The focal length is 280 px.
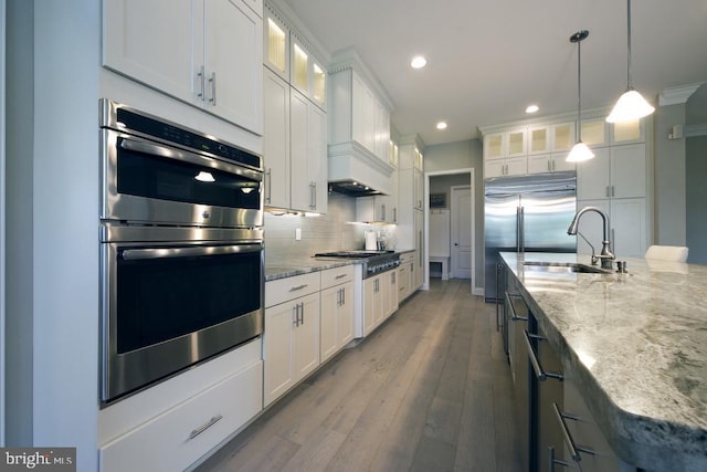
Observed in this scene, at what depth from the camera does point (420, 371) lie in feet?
7.38

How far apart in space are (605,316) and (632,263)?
5.96ft

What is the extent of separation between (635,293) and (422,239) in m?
4.43

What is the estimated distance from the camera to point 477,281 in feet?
17.0

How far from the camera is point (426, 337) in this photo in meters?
3.00

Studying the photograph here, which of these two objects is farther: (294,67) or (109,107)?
(294,67)

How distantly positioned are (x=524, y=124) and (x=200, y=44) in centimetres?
472

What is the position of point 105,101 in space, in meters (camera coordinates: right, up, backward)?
(-0.86, 0.47, -0.95)

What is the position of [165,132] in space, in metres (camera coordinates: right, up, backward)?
(-0.76, 0.42, -1.11)

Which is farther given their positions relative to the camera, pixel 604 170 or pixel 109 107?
pixel 604 170

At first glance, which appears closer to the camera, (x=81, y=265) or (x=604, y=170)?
(x=81, y=265)

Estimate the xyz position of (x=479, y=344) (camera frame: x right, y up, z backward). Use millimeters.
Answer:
(1292, -1106, -2818)

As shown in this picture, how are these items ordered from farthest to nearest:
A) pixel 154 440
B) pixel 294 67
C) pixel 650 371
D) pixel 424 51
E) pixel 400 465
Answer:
pixel 424 51
pixel 294 67
pixel 400 465
pixel 154 440
pixel 650 371

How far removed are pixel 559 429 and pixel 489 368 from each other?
1.79m

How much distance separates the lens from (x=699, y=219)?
474 cm

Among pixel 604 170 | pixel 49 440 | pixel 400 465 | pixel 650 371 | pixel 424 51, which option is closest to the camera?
pixel 650 371

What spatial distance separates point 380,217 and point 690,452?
12.7ft

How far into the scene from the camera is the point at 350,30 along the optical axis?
249 centimetres

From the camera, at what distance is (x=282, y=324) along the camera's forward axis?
1.74 m

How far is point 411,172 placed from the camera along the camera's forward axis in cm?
491

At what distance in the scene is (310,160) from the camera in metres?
2.51

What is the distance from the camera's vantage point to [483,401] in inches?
72.7

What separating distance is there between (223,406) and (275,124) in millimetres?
1840
